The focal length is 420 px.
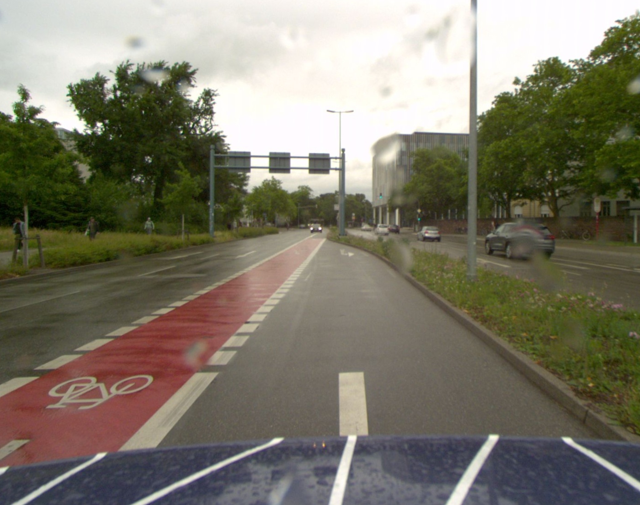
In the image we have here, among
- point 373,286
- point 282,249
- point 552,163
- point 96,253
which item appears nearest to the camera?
point 373,286

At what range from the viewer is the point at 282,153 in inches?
1370

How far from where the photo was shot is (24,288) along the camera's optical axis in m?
13.5

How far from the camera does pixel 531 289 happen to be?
8.18m

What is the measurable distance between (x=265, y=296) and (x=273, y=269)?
5799 millimetres

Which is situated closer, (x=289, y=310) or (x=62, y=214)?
(x=289, y=310)

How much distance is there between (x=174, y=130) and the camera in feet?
137

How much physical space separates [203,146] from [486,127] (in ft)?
96.3

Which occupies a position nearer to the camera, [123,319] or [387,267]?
[123,319]

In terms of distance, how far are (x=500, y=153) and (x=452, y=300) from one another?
113 ft

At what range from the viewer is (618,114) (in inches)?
1105

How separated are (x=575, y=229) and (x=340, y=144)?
24032 mm

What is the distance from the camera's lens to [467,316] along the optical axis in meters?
6.75

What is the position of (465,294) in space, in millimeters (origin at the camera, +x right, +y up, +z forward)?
(2881, -821, 8098)

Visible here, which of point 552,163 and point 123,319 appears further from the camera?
point 552,163

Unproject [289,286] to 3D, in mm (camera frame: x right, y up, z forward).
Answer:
(-759, -891, 11497)

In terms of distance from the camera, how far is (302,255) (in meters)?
21.9

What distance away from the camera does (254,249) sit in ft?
88.1

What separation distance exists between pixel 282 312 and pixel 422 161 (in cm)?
7180

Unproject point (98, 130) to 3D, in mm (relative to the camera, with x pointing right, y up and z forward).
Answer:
(-19885, 11176, 39116)

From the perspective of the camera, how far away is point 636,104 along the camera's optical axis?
27.6 meters

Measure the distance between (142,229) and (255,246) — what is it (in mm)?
14873

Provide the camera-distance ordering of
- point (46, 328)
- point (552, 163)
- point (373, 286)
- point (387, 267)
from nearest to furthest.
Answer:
point (46, 328)
point (373, 286)
point (387, 267)
point (552, 163)
